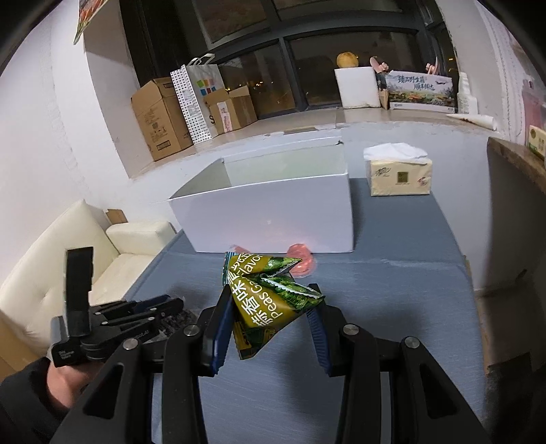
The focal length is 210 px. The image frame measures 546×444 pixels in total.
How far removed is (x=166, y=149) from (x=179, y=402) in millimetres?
1060

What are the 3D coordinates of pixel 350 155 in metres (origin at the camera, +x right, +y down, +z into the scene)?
(0.211, -0.209, 0.488)

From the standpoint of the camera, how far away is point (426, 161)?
0.294m

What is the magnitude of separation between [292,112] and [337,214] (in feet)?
2.989

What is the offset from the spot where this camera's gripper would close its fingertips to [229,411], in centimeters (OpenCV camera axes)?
(-4.0, 13.9, 2.4)

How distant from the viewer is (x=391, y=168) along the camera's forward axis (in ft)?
1.086

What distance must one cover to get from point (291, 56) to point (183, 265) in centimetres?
103.2

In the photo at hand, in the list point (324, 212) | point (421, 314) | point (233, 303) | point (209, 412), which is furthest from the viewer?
point (324, 212)

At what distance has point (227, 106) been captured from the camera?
790 millimetres

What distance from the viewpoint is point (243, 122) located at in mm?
869

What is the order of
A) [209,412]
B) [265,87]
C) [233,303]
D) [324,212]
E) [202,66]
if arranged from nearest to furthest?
[233,303] → [209,412] → [324,212] → [202,66] → [265,87]

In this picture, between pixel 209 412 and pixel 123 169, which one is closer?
pixel 209 412

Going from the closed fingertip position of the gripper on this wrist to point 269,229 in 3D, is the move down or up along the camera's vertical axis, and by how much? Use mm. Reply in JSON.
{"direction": "up", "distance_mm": 47}

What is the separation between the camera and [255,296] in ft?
0.328

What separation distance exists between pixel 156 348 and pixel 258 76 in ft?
3.893

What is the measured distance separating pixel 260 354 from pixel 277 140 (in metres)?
0.508

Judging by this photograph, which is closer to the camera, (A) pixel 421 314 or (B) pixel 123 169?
(A) pixel 421 314

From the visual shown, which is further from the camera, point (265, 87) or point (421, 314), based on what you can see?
point (265, 87)

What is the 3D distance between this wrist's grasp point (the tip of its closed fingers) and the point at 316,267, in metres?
0.167

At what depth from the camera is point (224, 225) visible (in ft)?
1.049

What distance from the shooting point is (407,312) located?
7.35 inches

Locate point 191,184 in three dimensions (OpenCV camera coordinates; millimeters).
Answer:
(-151, -102, 382)

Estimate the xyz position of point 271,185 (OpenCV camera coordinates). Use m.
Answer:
(0.003, -0.062, 0.251)

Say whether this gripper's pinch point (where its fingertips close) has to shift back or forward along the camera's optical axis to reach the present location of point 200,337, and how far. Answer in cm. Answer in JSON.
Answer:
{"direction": "back", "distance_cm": 5.8}

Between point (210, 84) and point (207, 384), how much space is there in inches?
45.16

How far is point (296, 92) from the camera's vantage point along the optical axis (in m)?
0.855

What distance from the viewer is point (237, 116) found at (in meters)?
0.816
